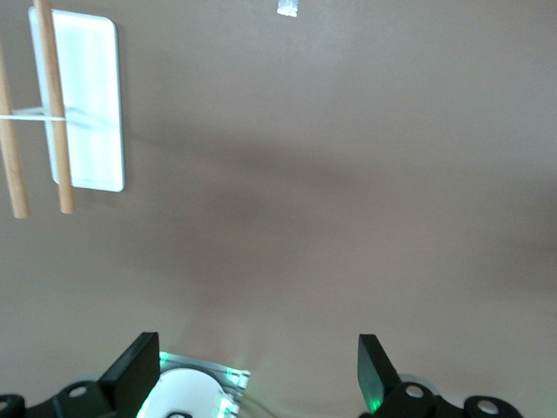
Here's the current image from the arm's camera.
measured depth of the spot at (x=36, y=159) (centimetres):
51.4
measured depth of the spot at (x=333, y=100) (centimetres):
48.2
measured depth of the spot at (x=232, y=358) (centimetres):
66.7
measured depth of the spot at (x=527, y=250) (centimetres):
57.4
measured depth of the spot at (x=479, y=308) (centimetres):
62.1
measured depth of the spot at (x=193, y=271) (centimetres):
59.0
